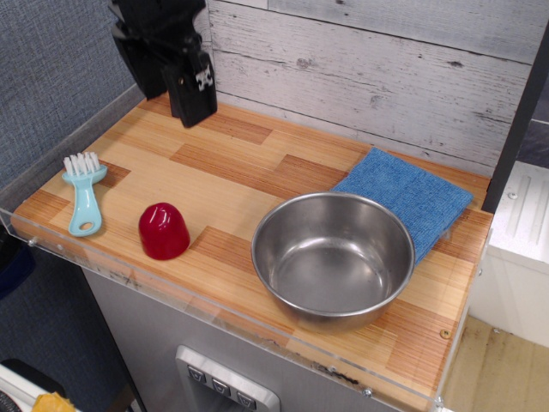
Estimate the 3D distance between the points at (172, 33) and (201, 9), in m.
0.032
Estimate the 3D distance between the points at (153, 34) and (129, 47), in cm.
4.6
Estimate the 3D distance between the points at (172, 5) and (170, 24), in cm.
1.1
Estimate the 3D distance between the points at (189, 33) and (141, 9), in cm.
3.1
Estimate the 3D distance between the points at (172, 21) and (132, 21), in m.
0.024
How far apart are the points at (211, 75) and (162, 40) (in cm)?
3.8
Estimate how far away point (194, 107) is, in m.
0.347
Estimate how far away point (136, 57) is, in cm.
36.4
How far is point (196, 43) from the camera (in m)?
0.301
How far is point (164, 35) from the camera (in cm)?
31.3
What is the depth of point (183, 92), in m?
0.324
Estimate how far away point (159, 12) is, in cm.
31.5
